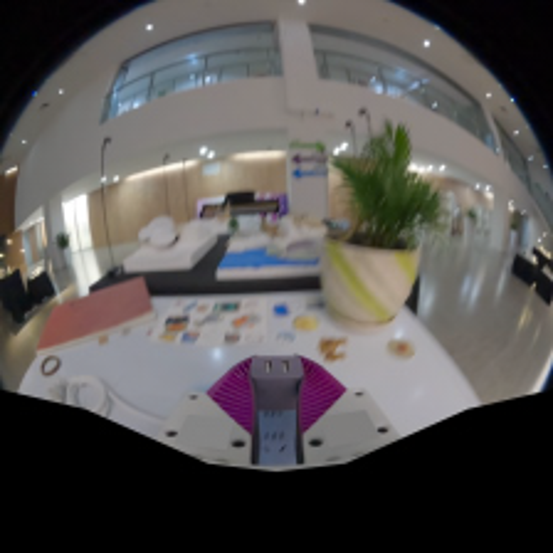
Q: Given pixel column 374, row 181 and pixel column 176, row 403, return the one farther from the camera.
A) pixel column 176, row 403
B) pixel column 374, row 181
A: B
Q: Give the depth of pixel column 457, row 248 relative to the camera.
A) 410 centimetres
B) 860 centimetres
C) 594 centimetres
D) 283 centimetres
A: A
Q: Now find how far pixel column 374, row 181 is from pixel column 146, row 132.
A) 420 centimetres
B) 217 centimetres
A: A
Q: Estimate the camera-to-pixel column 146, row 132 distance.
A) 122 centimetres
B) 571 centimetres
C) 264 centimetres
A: C
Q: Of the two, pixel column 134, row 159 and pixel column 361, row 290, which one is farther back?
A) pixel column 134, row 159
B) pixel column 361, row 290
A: A
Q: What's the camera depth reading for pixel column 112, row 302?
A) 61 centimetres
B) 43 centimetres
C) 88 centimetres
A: B
